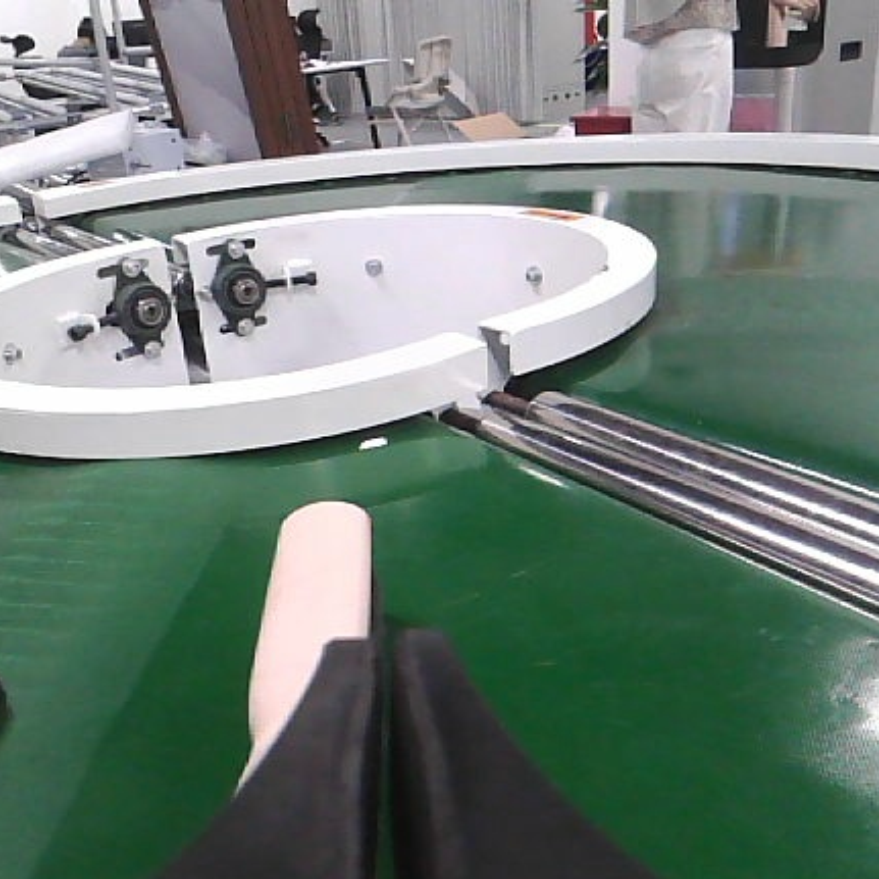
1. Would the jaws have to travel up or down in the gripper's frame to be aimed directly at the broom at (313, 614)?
Down.
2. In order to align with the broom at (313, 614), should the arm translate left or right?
Left.
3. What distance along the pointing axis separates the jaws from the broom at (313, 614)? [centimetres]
Around 20.5 centimeters.
